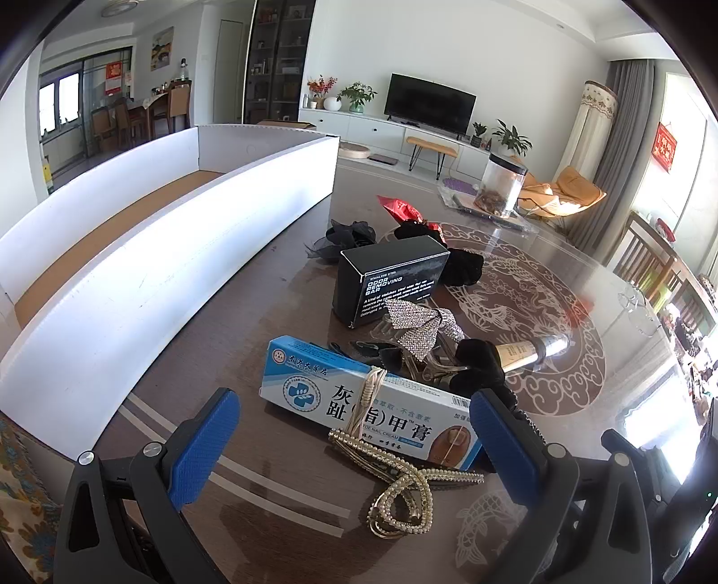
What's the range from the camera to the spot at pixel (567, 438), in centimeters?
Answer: 17.9
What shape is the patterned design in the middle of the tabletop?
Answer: Round, like a big medallion.
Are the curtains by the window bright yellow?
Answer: No, they're grey.
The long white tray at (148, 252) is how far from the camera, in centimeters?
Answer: 14.0
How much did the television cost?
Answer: The photo can't show what the television cost.
